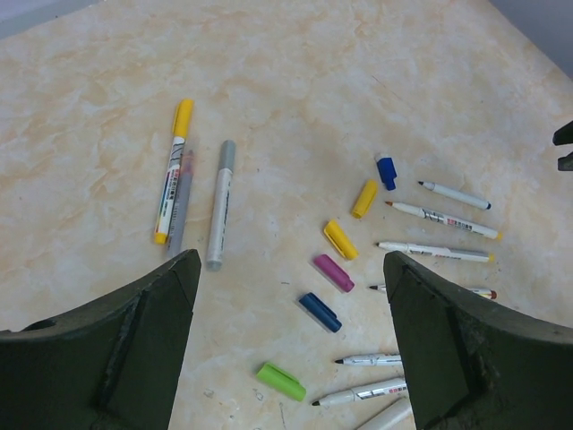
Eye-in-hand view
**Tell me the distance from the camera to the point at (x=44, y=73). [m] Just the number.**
0.319

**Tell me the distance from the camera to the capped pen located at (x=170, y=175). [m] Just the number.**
0.306

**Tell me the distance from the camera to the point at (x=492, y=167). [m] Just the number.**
0.413

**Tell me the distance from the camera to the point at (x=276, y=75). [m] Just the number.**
0.381

